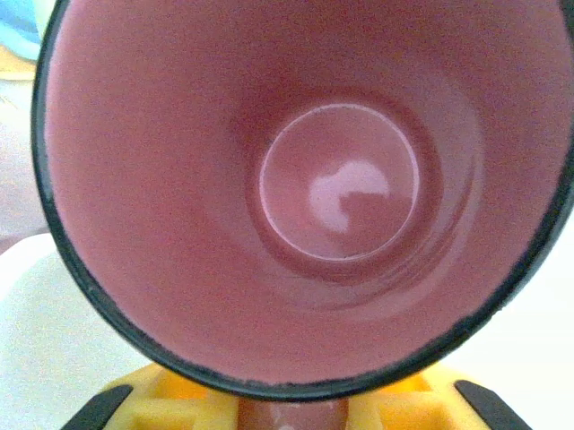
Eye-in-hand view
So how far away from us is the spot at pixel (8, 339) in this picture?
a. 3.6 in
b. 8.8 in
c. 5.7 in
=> b
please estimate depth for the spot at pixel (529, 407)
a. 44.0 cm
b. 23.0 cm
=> b
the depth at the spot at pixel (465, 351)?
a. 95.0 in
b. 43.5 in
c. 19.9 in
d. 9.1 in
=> d
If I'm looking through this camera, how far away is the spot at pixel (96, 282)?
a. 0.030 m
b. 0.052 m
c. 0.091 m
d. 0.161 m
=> b
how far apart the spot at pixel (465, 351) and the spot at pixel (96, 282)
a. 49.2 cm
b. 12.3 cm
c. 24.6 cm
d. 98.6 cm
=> c
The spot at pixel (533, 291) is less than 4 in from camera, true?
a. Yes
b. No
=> b
